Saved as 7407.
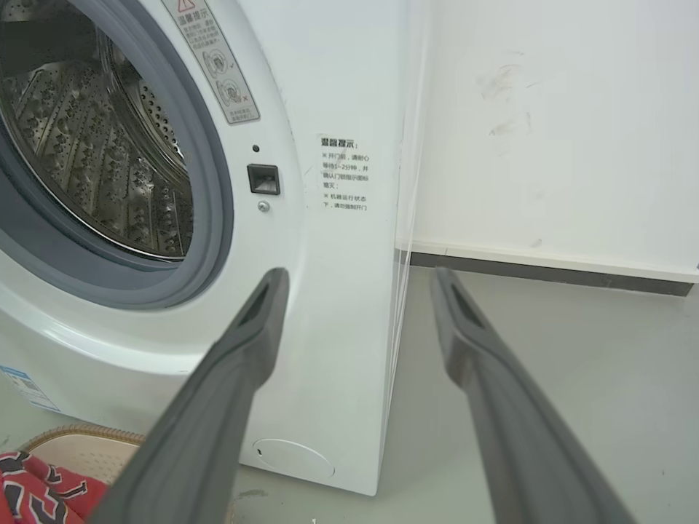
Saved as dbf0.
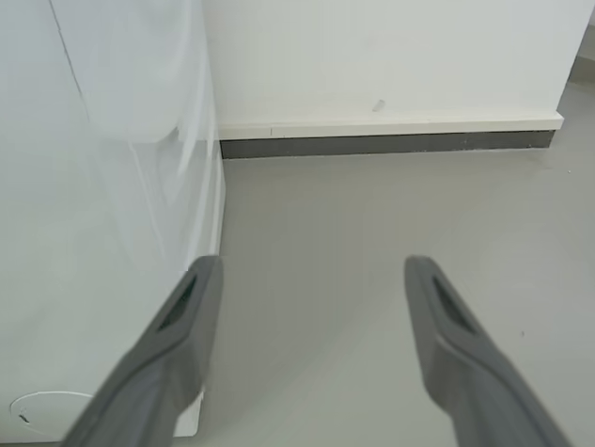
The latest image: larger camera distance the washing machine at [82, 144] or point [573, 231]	Point [573, 231].
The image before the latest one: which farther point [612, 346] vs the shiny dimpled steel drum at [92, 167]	Point [612, 346].
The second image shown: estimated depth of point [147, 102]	36.9 cm.
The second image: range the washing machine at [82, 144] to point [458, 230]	67.2 cm.
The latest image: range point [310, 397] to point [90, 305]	31.7 cm.
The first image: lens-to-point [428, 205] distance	88.0 cm.
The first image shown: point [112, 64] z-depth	62.7 cm.
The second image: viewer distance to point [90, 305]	34.4 cm.
